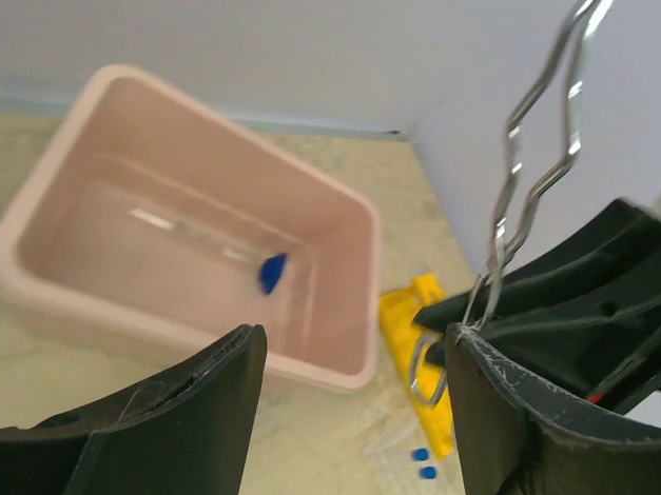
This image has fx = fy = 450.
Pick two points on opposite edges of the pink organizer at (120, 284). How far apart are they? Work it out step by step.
Actual size ≈ 29.3 cm
Edges: (34, 168), (376, 364)
Size in pixels = sqrt((376 - 34)^2 + (364 - 168)^2) = 394 px
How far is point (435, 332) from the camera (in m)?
0.216
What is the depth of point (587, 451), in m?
0.051
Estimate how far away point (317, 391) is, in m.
0.528
